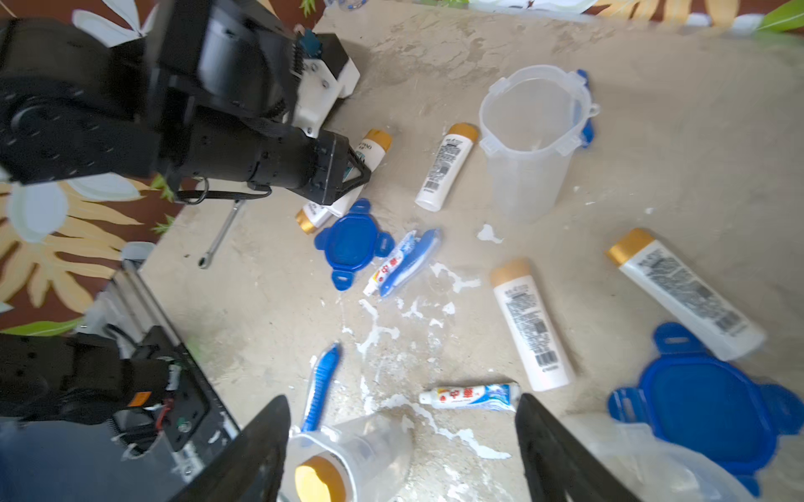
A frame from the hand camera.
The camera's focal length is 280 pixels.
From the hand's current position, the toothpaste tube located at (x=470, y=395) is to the right.
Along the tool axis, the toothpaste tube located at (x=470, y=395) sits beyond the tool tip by 13.2 centimetres.
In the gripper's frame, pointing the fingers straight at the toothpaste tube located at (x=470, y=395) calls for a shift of 6.9 centimetres to the right and 16.3 centimetres down.
